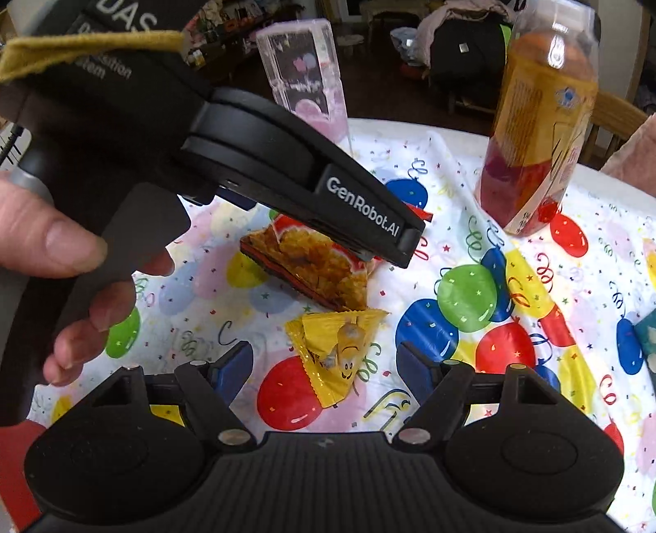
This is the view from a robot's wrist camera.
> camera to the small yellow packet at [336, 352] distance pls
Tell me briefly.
Around 0.159m.
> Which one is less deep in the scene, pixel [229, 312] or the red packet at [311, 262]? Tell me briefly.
The red packet at [311, 262] is closer.
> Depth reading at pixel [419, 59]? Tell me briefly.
Its depth is about 1.287m.
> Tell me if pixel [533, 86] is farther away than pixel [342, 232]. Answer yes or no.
yes
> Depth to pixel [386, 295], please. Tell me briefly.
The camera is 0.206m from pixel [386, 295].
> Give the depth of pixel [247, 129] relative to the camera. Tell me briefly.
Close to 0.064m.
